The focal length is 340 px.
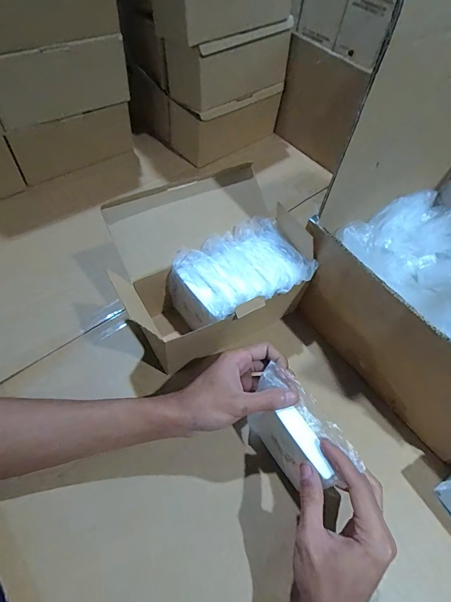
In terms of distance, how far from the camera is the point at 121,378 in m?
0.43

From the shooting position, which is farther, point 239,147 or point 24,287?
point 239,147

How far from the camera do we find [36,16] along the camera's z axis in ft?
1.78

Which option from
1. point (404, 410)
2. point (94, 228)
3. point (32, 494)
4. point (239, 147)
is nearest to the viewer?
point (32, 494)

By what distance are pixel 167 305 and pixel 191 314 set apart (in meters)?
0.06

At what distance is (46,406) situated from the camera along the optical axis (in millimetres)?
340

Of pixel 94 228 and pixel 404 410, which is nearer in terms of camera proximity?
pixel 404 410

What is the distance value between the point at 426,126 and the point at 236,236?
24.5cm

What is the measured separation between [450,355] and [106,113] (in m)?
0.63

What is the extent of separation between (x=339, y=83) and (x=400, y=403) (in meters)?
0.54

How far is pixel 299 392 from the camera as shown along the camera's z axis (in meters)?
0.35

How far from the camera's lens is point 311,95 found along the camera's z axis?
0.64 metres

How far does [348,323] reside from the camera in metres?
0.45

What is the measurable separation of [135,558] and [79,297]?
333 mm

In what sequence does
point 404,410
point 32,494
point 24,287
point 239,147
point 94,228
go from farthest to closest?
1. point 239,147
2. point 94,228
3. point 24,287
4. point 404,410
5. point 32,494

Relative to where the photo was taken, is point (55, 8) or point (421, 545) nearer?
point (421, 545)

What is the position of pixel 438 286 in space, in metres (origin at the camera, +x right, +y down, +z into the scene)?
(0.291, -0.019, 0.472)

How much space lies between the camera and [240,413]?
33.2 cm

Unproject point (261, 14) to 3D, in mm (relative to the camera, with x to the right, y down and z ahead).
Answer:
(56, -454, 549)

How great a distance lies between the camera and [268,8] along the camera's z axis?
0.55 metres

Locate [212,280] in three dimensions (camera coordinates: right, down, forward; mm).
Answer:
(-16, -24, 412)

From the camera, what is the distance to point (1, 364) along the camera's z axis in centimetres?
42.3

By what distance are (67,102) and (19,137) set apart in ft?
0.31
